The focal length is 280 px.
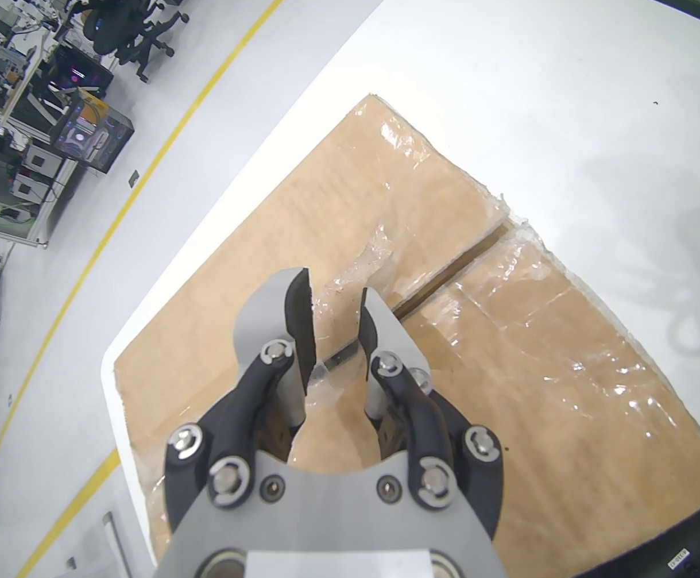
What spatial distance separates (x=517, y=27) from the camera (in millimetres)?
305

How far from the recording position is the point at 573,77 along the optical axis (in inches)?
10.76

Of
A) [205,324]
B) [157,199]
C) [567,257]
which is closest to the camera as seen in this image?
[205,324]

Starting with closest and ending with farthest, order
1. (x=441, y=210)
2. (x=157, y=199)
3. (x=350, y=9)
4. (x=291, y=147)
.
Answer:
(x=441, y=210), (x=291, y=147), (x=350, y=9), (x=157, y=199)

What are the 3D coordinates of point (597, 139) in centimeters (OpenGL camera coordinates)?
(23.5, 14.2, -25.6)

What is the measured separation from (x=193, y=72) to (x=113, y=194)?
1.08 meters

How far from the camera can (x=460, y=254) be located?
126mm

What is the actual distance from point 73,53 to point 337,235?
4.03 m

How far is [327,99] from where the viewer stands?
39.7cm

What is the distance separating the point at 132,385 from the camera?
212 mm

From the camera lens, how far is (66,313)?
189.3 cm

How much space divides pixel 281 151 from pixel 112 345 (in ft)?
1.73

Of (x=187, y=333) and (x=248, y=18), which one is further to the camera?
(x=248, y=18)

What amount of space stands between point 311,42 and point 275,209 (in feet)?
5.61

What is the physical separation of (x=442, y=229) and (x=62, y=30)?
4.15m

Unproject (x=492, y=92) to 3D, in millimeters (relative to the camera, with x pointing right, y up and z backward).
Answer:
(159, 218, -305)

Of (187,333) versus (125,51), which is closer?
(187,333)

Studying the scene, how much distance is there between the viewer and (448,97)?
324mm

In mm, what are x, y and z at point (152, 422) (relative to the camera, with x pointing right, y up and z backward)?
(-152, -103, -194)

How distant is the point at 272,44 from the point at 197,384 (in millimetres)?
1993

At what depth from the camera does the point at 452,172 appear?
0.437 feet

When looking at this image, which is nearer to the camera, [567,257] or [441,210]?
[441,210]

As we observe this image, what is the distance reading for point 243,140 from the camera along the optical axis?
142.0 cm
